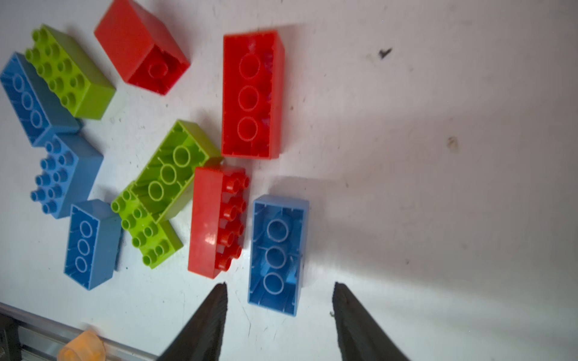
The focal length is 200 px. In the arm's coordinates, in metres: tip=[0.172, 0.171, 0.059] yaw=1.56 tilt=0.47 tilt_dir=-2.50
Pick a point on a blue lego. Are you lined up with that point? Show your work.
Blue lego: at (280, 213)
Spot straight below the gripper: (290, 261)
Offset right in the picture ≈ -0.006 m
Offset up in the picture ≈ 0.028 m
Picture right, in the arm's axes = (cos(yaw), sin(yaw)) = (cos(1.56), sin(1.56)) = (0.011, 1.000)
Picture up, in the arm's axes = (-sin(yaw), cos(yaw)) = (-1.000, 0.011)
Move = offset right * picture right + offset up * picture up = -0.006 * (0.011, 1.000) + 0.028 * (-1.000, 0.011) = (-0.028, -0.006) m
New position = tip + move = (0.172, 0.171) + (-0.028, -0.006) = (0.144, 0.165) m
Length of the move = sqrt((-0.028)^2 + (-0.006)^2) = 0.029 m
Lined up (within 0.02 m)? 0.029 >= 0.02, so no
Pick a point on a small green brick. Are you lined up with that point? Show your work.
Small green brick: at (65, 66)
Spot straight below the gripper: (290, 261)
Offset right in the picture ≈ -0.168 m
Offset up in the picture ≈ 0.122 m
Picture right, in the arm's axes = (cos(yaw), sin(yaw)) = (cos(1.56), sin(1.56)) = (0.011, 1.000)
Picture up, in the arm's axes = (-sin(yaw), cos(yaw)) = (-1.000, 0.011)
Move = offset right * picture right + offset up * picture up = -0.168 * (0.011, 1.000) + 0.122 * (-1.000, 0.011) = (-0.124, -0.167) m
New position = tip + move = (0.172, 0.171) + (-0.124, -0.167) = (0.048, 0.004) m
Length of the move = sqrt((-0.124)^2 + (-0.167)^2) = 0.208 m
Lined up (within 0.02 m)? 0.208 >= 0.02, so no
